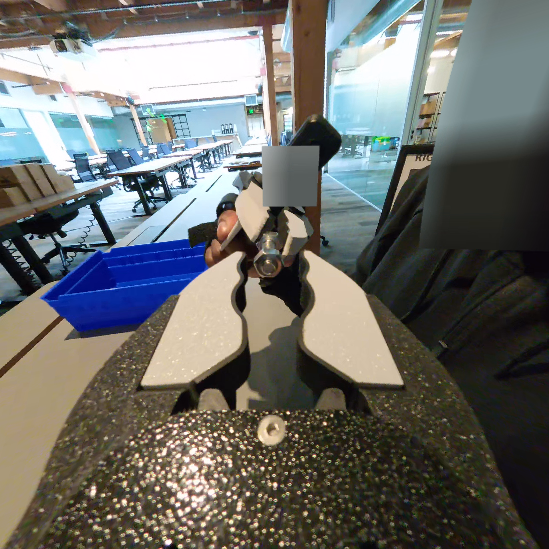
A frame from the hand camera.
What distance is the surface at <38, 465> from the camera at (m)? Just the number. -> 0.29
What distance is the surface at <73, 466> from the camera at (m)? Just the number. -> 0.05
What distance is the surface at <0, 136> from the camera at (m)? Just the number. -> 4.44
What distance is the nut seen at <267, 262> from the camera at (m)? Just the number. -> 0.14
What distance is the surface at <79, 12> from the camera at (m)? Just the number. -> 3.86
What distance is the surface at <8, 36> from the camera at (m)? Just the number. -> 3.98
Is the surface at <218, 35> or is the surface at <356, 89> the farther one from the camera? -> surface at <218, 35>
